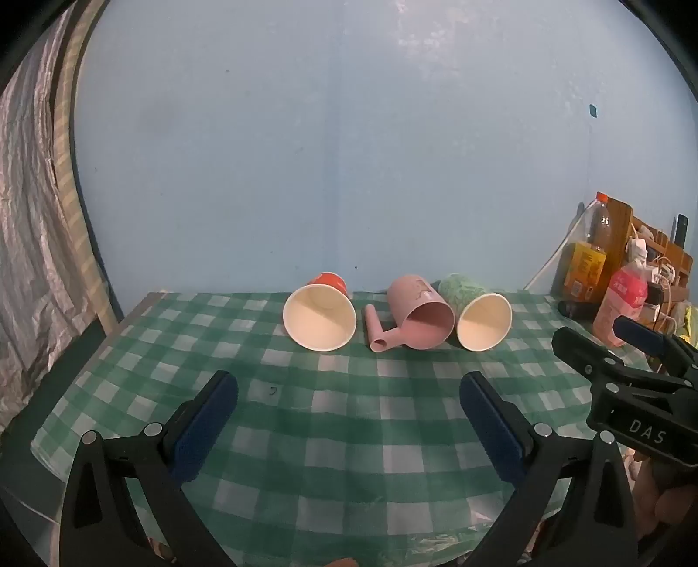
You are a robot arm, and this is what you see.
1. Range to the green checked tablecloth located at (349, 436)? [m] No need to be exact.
0.22 m
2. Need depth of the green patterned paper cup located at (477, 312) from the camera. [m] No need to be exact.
0.38 m
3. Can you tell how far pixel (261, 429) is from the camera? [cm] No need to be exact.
22 cm
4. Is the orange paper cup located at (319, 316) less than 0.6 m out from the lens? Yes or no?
yes
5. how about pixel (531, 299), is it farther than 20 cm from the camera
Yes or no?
yes
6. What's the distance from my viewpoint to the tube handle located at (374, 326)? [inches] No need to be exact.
14 in
